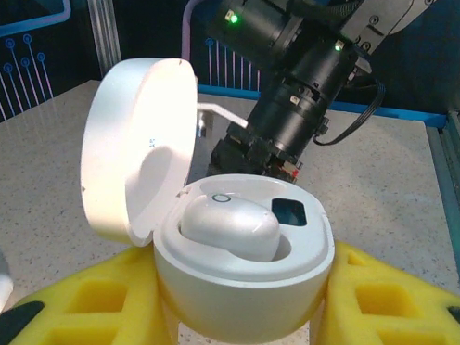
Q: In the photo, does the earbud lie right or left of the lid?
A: Right
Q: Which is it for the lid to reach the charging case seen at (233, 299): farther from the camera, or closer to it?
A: Closer
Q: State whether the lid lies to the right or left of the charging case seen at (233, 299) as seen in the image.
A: Left
